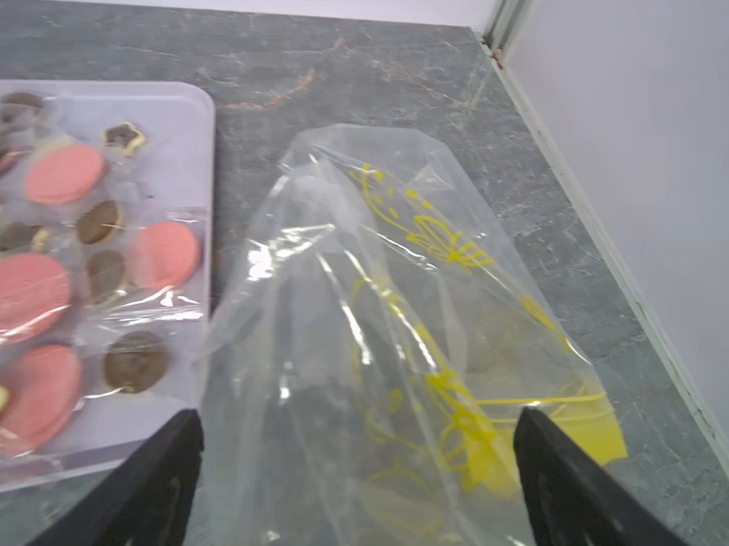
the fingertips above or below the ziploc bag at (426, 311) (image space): below
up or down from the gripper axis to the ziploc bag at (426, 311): down
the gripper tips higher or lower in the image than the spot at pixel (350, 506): higher
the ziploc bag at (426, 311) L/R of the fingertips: right
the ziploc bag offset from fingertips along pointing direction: 13.6 centimeters
